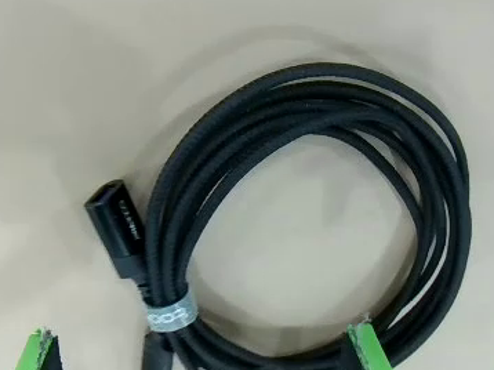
If you cut the photo vertically between the black plug and the coil, would the coil be on the right-hand piece? -> yes
Turn this photo 90° to the right: does the coil end up above or below the black plug? -> below
